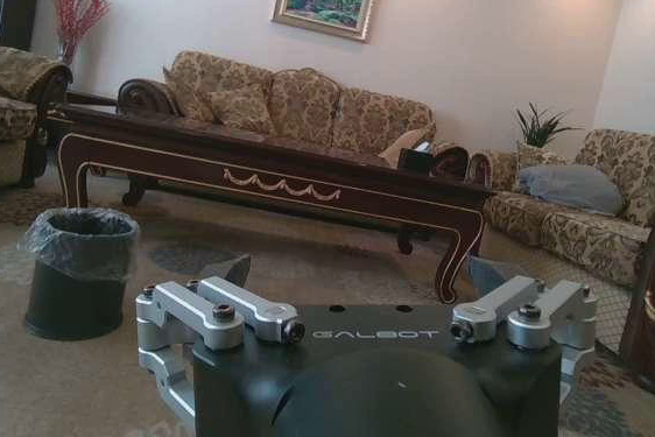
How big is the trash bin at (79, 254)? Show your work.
Actual size ≈ 33.8 cm
Edge pixels: (79, 209), (79, 339)
Size in the image = 339 - 209 = 130 px
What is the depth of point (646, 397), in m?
1.392
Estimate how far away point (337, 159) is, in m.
1.733
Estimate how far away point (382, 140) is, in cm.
351.0
